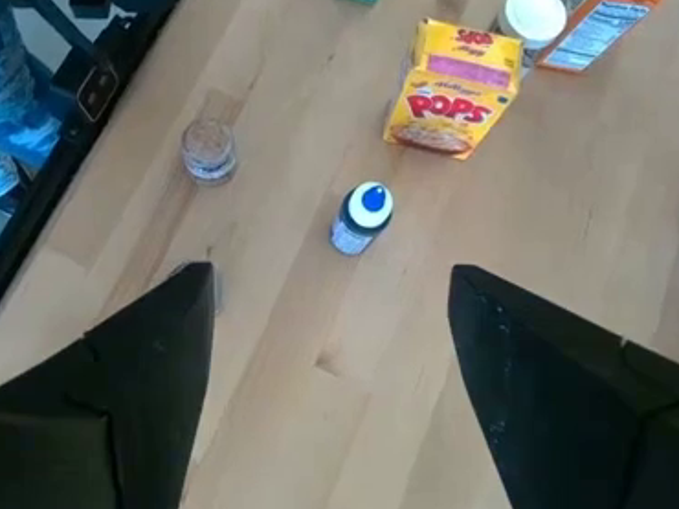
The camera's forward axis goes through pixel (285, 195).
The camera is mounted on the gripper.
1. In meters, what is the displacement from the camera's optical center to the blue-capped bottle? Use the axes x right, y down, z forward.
(0.055, 0.010, 0.381)
